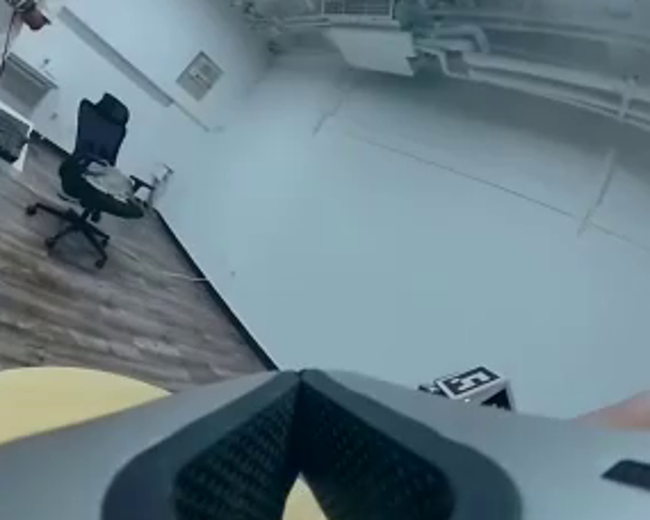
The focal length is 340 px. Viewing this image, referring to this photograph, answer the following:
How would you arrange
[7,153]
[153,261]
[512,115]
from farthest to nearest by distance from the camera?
[153,261], [512,115], [7,153]

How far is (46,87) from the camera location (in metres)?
3.050

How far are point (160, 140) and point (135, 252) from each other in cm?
235.5

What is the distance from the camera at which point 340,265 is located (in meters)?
3.149

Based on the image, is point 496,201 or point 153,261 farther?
point 153,261

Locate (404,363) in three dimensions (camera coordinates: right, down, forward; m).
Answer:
(0.601, 0.796, 2.603)

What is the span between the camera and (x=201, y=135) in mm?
5053

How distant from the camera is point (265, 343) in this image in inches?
128.46

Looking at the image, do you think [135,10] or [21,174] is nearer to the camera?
[21,174]

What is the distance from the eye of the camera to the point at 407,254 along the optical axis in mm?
2877

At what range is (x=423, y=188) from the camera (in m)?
2.991

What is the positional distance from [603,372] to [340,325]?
1.973 m

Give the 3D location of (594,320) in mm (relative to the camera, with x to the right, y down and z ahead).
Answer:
(1804, 473, 2037)

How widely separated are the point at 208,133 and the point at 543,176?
4.720 metres

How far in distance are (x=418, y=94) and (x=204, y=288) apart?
322.0 cm

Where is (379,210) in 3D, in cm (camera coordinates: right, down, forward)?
(50.9, -44.6, 313.4)

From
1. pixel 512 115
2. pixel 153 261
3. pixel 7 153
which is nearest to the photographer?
pixel 7 153

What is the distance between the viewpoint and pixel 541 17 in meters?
2.102

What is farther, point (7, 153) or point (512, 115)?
point (512, 115)

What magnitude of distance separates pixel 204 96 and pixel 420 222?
3.956 meters

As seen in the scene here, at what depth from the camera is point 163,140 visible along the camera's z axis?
15.421ft

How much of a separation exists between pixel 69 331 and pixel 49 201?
174.0cm

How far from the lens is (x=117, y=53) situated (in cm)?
362.7
